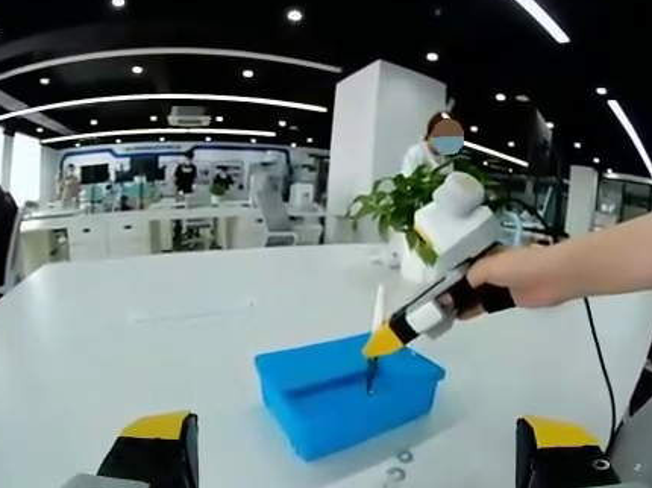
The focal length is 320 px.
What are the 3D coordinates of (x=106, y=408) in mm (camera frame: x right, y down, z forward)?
(-253, 175, 261)

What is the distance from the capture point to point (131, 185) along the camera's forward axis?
4383mm

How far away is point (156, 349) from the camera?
41.1 cm

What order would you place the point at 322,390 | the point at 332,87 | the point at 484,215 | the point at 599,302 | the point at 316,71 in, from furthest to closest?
the point at 332,87 → the point at 316,71 → the point at 599,302 → the point at 322,390 → the point at 484,215

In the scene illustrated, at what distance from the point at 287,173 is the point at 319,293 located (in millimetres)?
4660

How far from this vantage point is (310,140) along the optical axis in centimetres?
509.7

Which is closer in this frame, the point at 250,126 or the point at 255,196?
the point at 255,196

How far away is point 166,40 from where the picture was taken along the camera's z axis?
269.7 cm

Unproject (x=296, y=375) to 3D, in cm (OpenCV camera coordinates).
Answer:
(-3.6, 14.7, 33.8)

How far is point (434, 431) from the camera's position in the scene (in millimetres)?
271

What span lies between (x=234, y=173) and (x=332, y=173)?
2045mm

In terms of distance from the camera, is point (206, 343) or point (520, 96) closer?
point (206, 343)

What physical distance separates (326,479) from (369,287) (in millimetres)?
573

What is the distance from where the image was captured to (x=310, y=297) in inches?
26.70

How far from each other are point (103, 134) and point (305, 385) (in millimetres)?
5934

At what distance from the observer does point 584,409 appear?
0.844 feet

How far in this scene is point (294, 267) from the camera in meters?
0.925

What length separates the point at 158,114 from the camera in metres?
4.527

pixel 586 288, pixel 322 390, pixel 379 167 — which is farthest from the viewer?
pixel 379 167

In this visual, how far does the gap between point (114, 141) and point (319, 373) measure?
5802mm

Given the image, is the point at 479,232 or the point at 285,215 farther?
the point at 285,215

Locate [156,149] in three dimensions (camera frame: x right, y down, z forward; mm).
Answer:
(-2818, -1584, 4604)

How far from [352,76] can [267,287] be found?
133.19 inches
